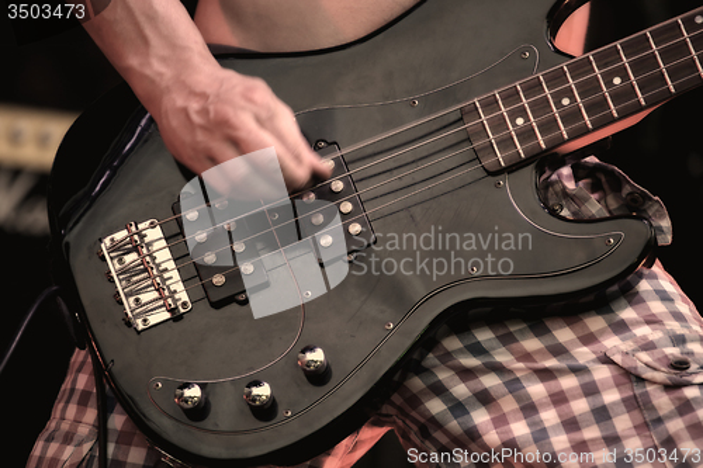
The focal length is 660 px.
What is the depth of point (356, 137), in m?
0.554
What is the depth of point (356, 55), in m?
0.569
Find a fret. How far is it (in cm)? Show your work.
Position in the image: (589, 93)
Endpoints: (575, 61), (602, 124)
Apparent span = √((602 - 575)² + (124 - 61)²) = 69 px
Actual span ≈ 5.6 cm
Depth = focal length · actual span / apparent span = 660 · 5.6 / 69 = 53.6 cm
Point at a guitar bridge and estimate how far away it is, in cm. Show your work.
Position in the image: (145, 274)
Endpoints: (127, 224), (162, 321)
Apparent span = √((162 - 127)² + (321 - 224)²) = 103 px
Actual span ≈ 8.2 cm
Depth = focal length · actual span / apparent span = 660 · 8.2 / 103 = 52.5 cm
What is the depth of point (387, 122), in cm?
55.5
